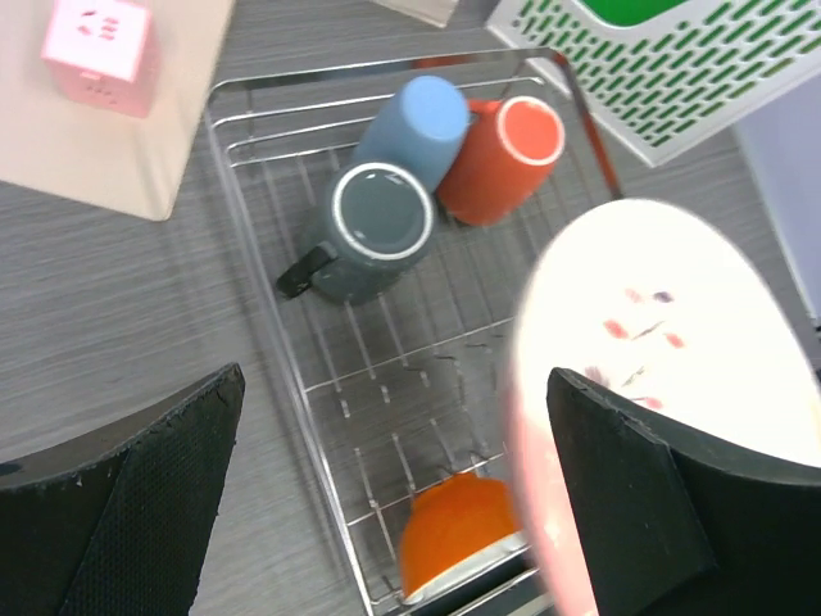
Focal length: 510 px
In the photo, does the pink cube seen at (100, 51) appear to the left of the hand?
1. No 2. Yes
2. Yes
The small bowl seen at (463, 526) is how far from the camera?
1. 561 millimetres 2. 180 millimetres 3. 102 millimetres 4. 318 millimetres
4. 318 millimetres
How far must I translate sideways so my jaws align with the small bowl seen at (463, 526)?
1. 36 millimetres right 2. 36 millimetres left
1. 36 millimetres right
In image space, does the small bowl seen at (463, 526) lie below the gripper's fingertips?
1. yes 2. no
1. yes
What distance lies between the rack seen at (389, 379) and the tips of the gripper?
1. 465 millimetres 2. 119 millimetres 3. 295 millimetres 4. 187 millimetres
3. 295 millimetres
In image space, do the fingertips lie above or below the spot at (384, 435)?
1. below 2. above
2. above
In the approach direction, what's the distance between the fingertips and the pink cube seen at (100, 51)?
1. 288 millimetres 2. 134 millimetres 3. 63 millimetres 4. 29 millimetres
1. 288 millimetres
